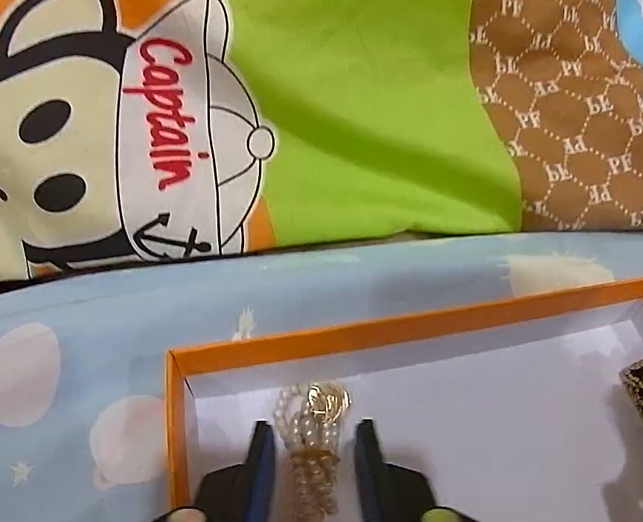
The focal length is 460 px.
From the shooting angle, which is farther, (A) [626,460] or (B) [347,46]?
(B) [347,46]

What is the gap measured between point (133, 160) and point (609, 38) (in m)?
0.32

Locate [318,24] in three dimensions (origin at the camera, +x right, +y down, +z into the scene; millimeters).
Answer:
(-1, -123, 216)

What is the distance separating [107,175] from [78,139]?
0.079 feet

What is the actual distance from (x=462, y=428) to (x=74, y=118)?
0.712 feet

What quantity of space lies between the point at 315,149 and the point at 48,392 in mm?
176

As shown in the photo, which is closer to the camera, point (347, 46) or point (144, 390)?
point (144, 390)

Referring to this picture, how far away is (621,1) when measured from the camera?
255 mm

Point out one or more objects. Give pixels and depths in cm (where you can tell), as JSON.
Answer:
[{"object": "orange box", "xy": [410, 326], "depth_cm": 15.2}, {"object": "pearl bracelet", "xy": [314, 477]}]

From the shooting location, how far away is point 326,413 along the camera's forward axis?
0.14m

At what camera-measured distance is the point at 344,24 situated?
8.62 inches

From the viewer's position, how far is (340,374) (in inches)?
6.15

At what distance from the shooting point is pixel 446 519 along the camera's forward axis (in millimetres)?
66

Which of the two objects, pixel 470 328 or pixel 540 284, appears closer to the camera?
pixel 470 328

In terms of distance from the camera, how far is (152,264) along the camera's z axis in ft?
0.71

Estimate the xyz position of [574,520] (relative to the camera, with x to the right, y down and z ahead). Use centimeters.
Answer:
(9.0, 8.8, 12.4)

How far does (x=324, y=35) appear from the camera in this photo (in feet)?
0.72

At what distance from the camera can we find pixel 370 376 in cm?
16.0
